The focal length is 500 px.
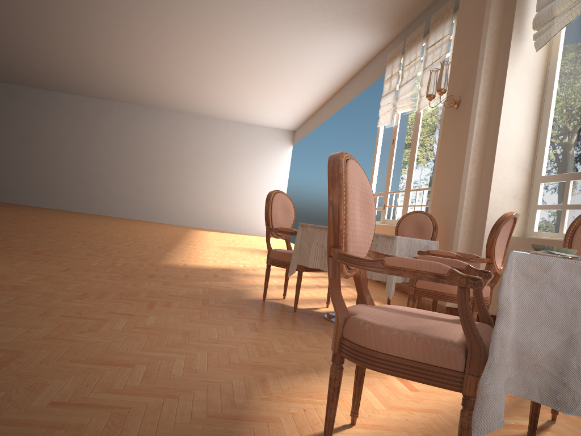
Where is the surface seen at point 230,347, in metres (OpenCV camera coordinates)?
(-0.31, 0.63, 2.57)

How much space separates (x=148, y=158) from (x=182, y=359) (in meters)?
16.4

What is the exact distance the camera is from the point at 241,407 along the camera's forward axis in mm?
1781

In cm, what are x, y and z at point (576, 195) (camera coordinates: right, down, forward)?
(208, -21, 365)

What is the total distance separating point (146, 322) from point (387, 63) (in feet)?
22.1

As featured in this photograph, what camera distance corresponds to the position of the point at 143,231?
11.5m

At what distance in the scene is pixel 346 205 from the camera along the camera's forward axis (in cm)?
151

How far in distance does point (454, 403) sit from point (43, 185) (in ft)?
58.4

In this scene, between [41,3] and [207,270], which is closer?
[207,270]

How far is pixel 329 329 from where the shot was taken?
3.35m

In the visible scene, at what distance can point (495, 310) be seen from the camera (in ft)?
13.7

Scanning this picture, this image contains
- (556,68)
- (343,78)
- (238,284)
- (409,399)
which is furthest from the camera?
(343,78)

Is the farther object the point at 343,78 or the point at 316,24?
the point at 343,78

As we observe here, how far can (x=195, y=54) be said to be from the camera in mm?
10944

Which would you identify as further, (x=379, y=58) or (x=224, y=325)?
(x=379, y=58)

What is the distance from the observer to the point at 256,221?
18458 mm

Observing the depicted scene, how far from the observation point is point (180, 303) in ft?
11.6

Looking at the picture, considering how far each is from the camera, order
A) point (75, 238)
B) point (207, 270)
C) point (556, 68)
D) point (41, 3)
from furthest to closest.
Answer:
point (41, 3)
point (75, 238)
point (207, 270)
point (556, 68)

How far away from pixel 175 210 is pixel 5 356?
16.3 meters

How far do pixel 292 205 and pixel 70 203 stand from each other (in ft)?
49.6

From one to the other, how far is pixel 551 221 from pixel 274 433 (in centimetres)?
315

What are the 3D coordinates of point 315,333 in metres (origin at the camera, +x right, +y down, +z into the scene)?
(0.16, 0.69, 3.17)

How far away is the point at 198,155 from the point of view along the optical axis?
1807 centimetres
